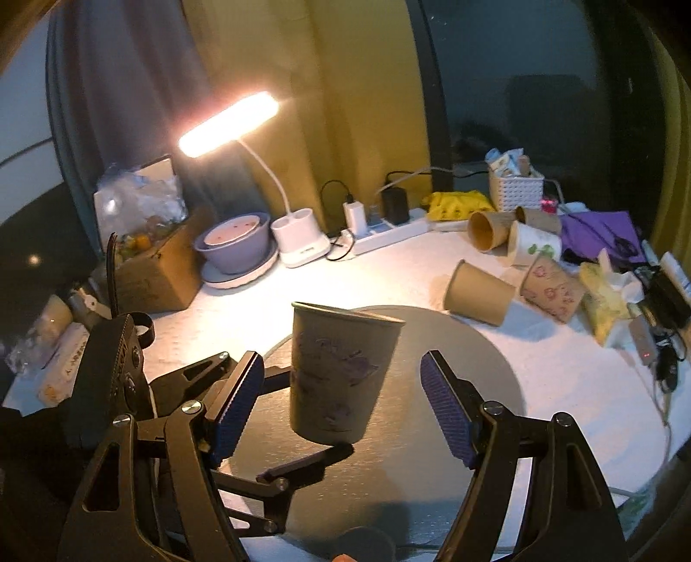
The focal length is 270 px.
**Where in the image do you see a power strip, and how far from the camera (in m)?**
column 384, row 233, 0.499 m

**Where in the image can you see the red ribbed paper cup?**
I don't see the red ribbed paper cup anywhere in the frame.

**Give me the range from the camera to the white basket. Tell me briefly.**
0.397 m from the camera.

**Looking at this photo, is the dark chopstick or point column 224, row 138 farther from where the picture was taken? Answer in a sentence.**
I don't see the dark chopstick anywhere in the frame.

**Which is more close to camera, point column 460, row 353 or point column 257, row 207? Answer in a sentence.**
The nearer one is point column 460, row 353.

